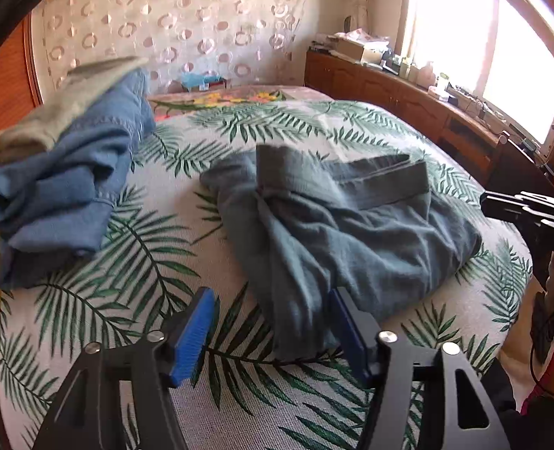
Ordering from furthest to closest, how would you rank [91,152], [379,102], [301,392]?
[379,102] → [91,152] → [301,392]

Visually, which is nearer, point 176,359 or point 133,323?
point 176,359

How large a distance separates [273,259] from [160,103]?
4.251ft

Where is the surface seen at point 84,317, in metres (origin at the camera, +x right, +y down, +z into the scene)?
(-0.136, 0.063, 0.110)

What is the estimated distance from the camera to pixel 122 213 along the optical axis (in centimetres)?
17.7

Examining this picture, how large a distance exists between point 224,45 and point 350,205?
6.621ft

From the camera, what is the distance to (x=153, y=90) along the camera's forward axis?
1471 mm

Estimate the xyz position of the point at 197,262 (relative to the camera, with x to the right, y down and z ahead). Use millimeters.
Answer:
(-55, 26, 151)

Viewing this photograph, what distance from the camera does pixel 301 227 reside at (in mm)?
139

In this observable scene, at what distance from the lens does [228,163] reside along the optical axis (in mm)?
185

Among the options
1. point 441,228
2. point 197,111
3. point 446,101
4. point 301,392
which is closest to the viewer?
point 301,392

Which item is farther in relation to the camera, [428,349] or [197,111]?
[197,111]

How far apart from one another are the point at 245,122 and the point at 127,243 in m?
0.233

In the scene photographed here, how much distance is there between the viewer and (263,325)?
12.7cm

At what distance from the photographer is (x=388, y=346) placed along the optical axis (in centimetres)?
6.4

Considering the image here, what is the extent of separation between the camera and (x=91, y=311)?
4.50 inches

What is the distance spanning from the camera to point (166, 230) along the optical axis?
0.552ft

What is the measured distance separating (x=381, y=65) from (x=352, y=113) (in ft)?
5.123

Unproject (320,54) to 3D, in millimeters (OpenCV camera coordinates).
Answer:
(395, -1513, 1612)

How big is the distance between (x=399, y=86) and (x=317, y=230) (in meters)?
1.541

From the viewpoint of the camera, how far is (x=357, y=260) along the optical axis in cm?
12.9

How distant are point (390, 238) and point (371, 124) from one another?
0.291m

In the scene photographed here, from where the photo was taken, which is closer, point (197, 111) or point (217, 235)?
point (217, 235)
